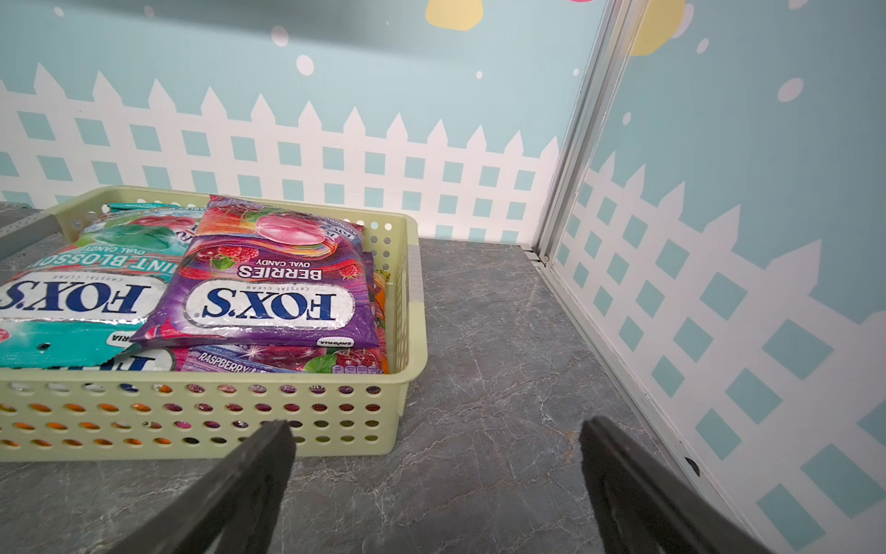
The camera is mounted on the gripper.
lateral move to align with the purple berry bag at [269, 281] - 12 cm to the left
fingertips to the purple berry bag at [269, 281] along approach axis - 13 cm
